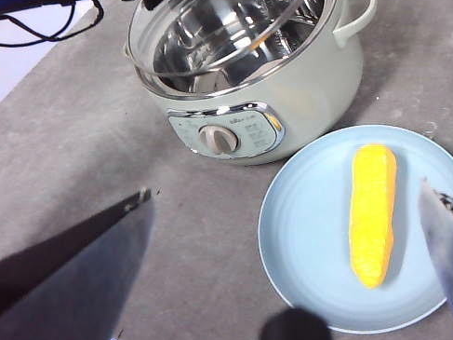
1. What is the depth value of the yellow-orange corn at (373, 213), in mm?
362 millimetres.
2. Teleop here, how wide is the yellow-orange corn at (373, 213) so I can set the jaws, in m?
0.04 metres.
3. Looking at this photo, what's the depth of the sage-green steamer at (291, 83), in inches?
15 inches.
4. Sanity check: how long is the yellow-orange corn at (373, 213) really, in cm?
13 centimetres.
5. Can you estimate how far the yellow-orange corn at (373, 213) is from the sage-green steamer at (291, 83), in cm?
14 centimetres.
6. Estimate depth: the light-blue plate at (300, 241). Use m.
0.41 metres.
